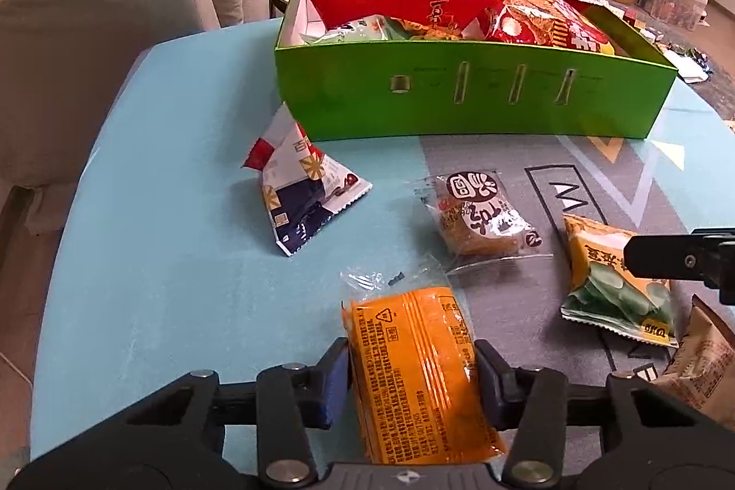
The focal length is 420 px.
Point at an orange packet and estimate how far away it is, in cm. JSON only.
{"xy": [422, 374], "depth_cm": 12.6}
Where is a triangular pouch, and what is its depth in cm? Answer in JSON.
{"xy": [302, 183], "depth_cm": 19.9}
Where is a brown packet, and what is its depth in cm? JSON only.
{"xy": [714, 383], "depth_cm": 15.0}
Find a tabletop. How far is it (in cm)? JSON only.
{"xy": [174, 281], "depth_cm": 19.1}
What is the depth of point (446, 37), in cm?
23.1
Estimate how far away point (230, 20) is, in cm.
51.1
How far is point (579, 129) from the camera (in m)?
0.275
